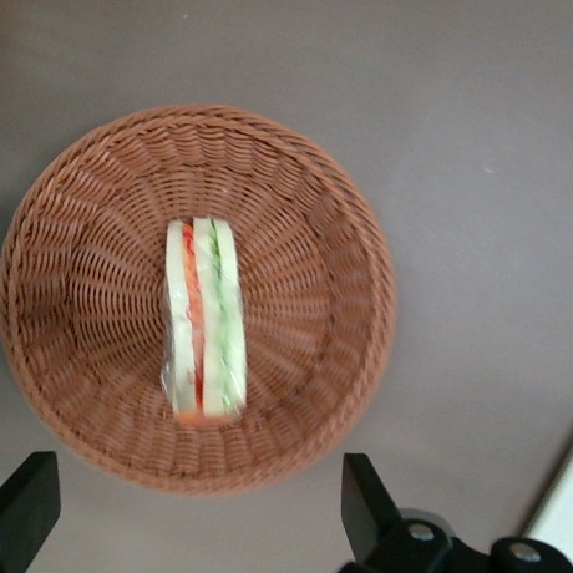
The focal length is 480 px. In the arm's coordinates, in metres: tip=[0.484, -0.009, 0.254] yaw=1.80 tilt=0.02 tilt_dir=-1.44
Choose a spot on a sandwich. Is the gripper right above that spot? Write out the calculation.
Sandwich: at (203, 320)
Where the gripper would land: (227, 341)
Error right in the image ~ -0.016 m
Error up in the image ~ 0.013 m
Image right, in the arm's axes = (cos(yaw), sin(yaw)) = (cos(1.80), sin(1.80)) = (-0.227, 0.974)
Image up, in the arm's axes = (-sin(yaw), cos(yaw)) = (-0.974, -0.227)
Move = error right * image right + error up * image up = -0.016 * (-0.227, 0.974) + 0.013 * (-0.974, -0.227) = (-0.009, -0.019) m
Goal = tip + move = (0.484, -0.009) + (-0.009, -0.019) = (0.475, -0.028) m
Length of the move = sqrt((-0.009)**2 + (-0.019)**2) = 0.021 m
Lined up (within 0.02 m)? 0.021 >= 0.02, so no
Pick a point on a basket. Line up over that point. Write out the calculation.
Basket: at (64, 268)
Where the gripper would land: (227, 341)
Error right in the image ~ -0.135 m
Error up in the image ~ 0.046 m
Image right, in the arm's axes = (cos(yaw), sin(yaw)) = (cos(1.80), sin(1.80)) = (-0.227, 0.974)
Image up, in the arm's axes = (-sin(yaw), cos(yaw)) = (-0.974, -0.227)
Move = error right * image right + error up * image up = -0.135 * (-0.227, 0.974) + 0.046 * (-0.974, -0.227) = (-0.014, -0.142) m
Goal = tip + move = (0.484, -0.009) + (-0.014, -0.142) = (0.470, -0.151) m
Length of the move = sqrt((-0.014)**2 + (-0.142)**2) = 0.143 m
Lined up already (within 0.02 m)? 0.143 >= 0.02, so no
